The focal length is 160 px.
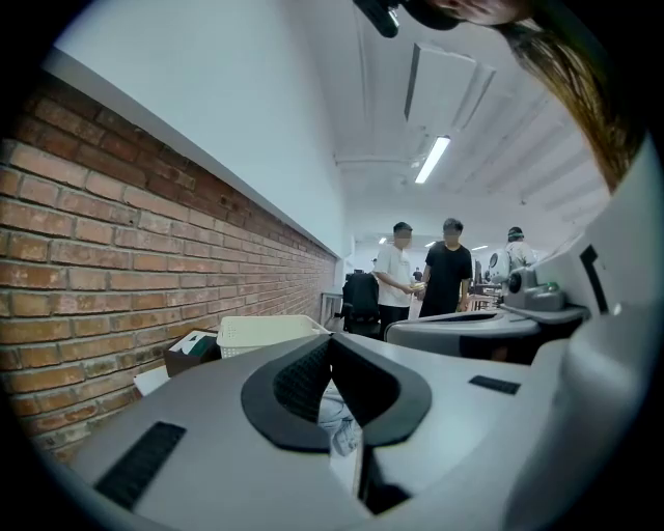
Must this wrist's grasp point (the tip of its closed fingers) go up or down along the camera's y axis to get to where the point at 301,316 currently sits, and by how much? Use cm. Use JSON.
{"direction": "down", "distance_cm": 21.1}

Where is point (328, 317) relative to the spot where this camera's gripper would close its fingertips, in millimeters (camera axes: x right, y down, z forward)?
(-30, 1108, 2924)

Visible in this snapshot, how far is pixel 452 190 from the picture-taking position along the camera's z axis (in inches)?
122.32

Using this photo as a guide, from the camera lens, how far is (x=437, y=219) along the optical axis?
3378 mm

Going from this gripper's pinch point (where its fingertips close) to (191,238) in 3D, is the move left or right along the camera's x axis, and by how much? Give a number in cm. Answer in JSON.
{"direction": "left", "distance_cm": 51.6}

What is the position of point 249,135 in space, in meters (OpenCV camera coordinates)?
(-0.328, -0.515, 0.497)

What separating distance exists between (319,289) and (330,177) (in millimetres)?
1629

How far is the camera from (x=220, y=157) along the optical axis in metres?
0.397

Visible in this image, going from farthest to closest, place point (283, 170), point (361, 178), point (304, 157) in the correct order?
point (361, 178) > point (304, 157) > point (283, 170)

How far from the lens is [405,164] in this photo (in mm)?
2127

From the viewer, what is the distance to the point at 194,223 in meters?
0.468

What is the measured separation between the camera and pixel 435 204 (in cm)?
331.3

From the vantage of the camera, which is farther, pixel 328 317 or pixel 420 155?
pixel 328 317

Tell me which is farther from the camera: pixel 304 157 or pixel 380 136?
pixel 380 136

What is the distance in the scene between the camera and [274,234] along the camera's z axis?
3.442 ft

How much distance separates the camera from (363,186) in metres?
3.345

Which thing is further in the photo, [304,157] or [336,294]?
[336,294]

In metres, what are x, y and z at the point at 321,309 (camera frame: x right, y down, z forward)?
(-0.138, 0.813, 2.503)

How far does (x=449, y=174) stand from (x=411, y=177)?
3.029 ft

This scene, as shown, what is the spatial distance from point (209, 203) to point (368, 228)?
3.641 metres

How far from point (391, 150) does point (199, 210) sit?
2.925 m

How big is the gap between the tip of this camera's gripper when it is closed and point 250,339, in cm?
63.5

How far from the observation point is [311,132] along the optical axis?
1165 mm

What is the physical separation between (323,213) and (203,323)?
1538 millimetres

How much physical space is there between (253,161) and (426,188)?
12.908 ft

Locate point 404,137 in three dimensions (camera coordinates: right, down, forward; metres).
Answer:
(1.163, -1.921, 1.922)

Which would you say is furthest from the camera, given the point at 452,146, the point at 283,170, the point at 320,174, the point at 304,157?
the point at 452,146
